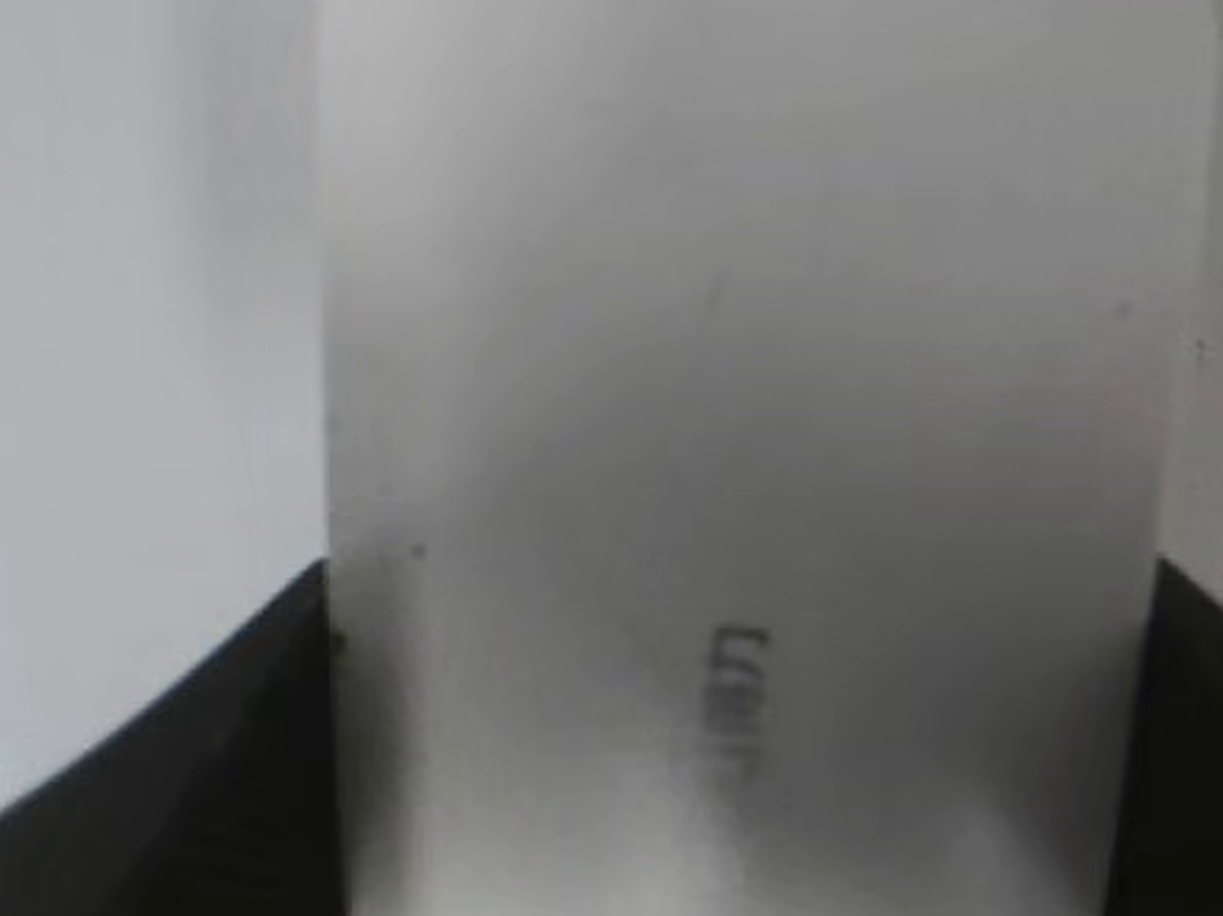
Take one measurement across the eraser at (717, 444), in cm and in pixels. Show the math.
Actual size ≈ 5.9 cm
Edges: (330, 444), (1162, 444)
Apparent size = 1162 − 330 = 832 px
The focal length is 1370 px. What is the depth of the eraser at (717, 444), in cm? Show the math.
Depth = focal length × actual size / apparent size = 1370 × 5.9 / 832 = 9.7 cm
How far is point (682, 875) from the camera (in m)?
0.10
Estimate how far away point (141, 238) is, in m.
0.16
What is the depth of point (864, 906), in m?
0.10
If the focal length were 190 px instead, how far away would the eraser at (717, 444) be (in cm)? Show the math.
Depth = focal length × actual size / apparent size = 190 × 5.9 / 832 = 1.3 cm
